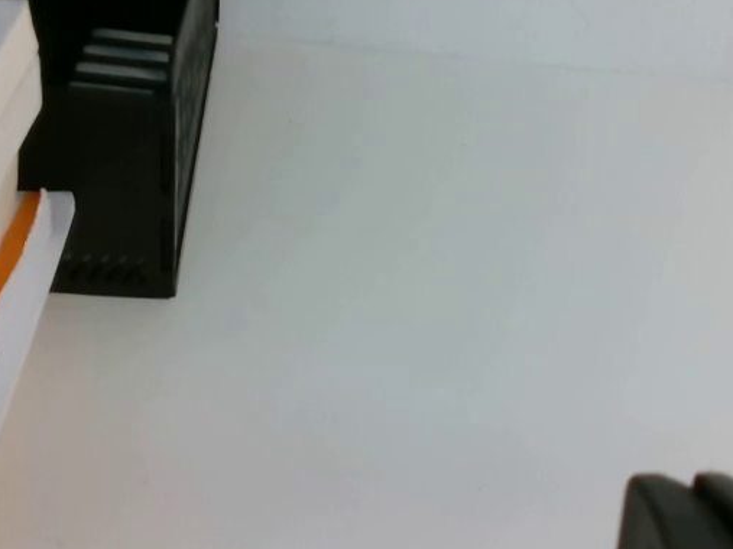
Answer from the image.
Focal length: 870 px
Input: Pick the farther one: point 100,424 or point 574,270. Tell me briefly.
Output: Point 574,270 is the farther one.
Input: Based on this photo, what's the distance between point 574,270 and point 425,123? Give it in cm. Tell me briefly.
Output: Around 13.5 centimetres.
Input: Please identify which of point 485,330 and point 425,123 is nearest the camera. Tell me briefly.
Output: It's point 485,330.
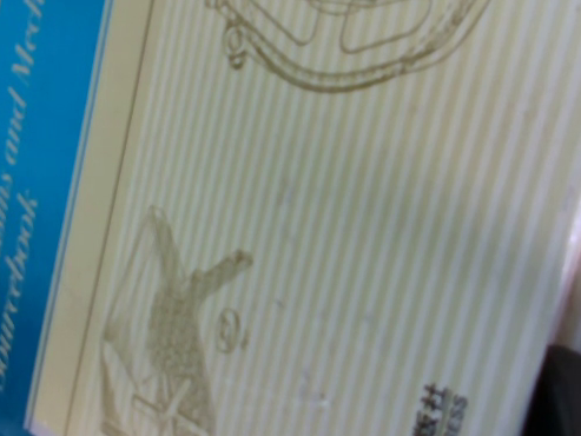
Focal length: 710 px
Input: Based on this photo, what's the distance between point 508,277 and point 428,18? Give it in cm. Tell me briefly.
Output: Around 4.6 centimetres.
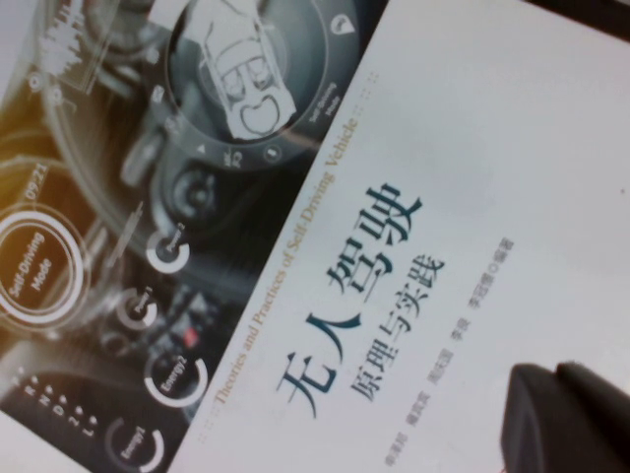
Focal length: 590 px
Input: Based on this photo, what's the distance between point 112,444 and point 232,233? Give it in cm. Tell me briefly.
Output: Around 8.2 centimetres.
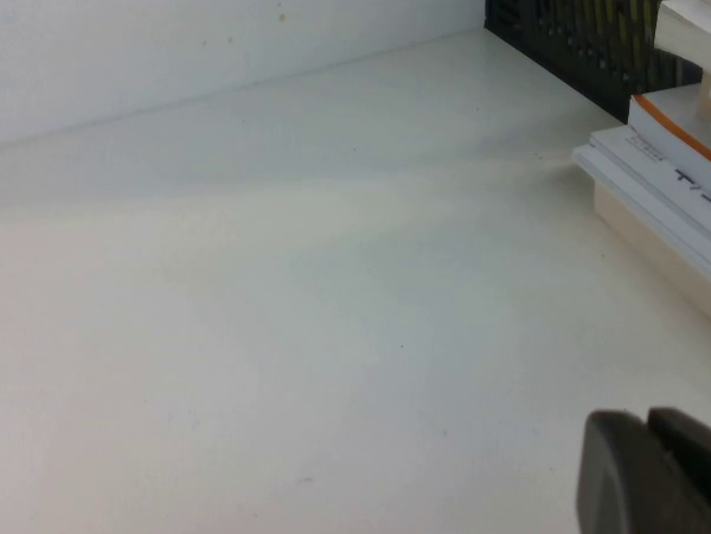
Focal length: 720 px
Input: Based on this photo, what's the distance between point 250,334 and point 334,17? Give it in cm. Tell me briefly.
Output: Around 32.7 centimetres.
